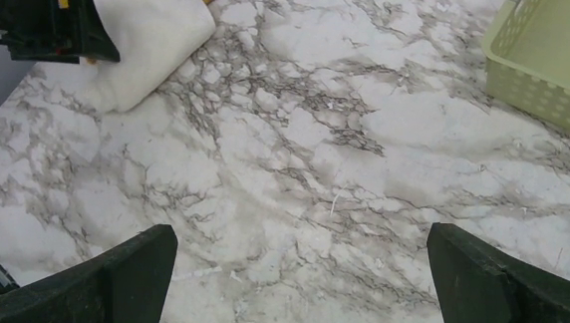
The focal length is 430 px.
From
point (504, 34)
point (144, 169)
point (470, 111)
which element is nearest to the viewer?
point (504, 34)

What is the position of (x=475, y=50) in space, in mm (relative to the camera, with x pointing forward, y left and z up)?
(477, -217, 126)

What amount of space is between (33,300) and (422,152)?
16.58 inches

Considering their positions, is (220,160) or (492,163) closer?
(492,163)

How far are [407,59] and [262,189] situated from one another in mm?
228

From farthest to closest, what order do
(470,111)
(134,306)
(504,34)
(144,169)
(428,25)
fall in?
(144,169) → (428,25) → (470,111) → (504,34) → (134,306)

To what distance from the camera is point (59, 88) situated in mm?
669

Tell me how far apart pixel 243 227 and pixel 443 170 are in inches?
8.99

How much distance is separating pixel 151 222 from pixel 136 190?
5.1 centimetres

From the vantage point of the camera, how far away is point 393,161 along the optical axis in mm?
462

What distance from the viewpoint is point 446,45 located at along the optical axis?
0.491 metres

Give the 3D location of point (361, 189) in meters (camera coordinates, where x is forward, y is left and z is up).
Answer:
(0.463, -0.083, -0.031)

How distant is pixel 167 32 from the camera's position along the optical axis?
1.987 ft

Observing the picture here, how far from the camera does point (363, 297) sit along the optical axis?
42.2 cm

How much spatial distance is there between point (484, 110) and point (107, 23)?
50.2 centimetres

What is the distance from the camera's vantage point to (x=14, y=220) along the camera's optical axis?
606mm

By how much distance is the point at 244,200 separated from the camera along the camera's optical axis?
504mm

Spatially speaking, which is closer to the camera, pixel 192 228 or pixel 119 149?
pixel 192 228

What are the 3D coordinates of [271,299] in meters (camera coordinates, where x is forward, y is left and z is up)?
(0.452, 0.013, -0.146)

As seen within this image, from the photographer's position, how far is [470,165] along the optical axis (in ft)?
1.423

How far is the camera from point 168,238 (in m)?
0.146

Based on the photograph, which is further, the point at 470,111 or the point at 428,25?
the point at 428,25

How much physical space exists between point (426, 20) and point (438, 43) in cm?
3.7
